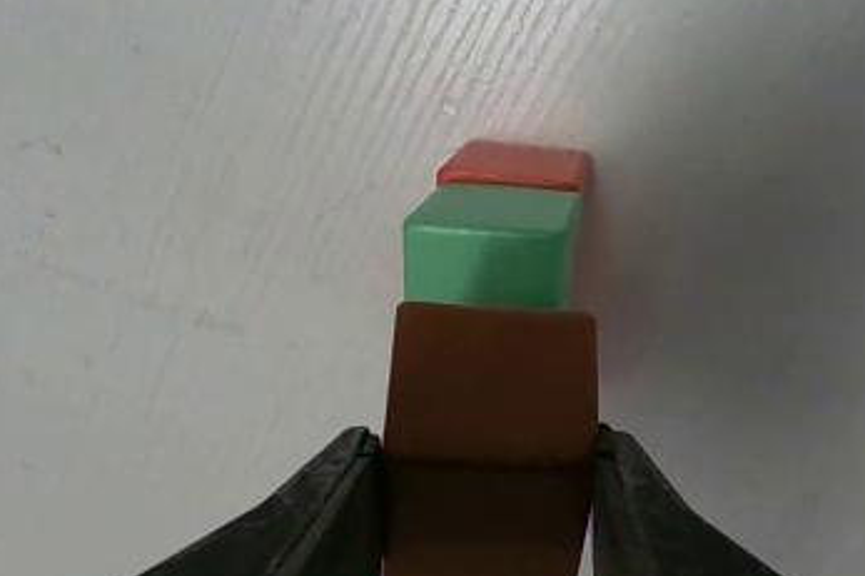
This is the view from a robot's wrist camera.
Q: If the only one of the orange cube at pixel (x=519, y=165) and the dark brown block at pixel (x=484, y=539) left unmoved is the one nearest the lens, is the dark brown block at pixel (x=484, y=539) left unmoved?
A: yes
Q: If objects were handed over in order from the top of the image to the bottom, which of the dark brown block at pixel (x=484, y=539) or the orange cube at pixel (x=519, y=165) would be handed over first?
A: the orange cube
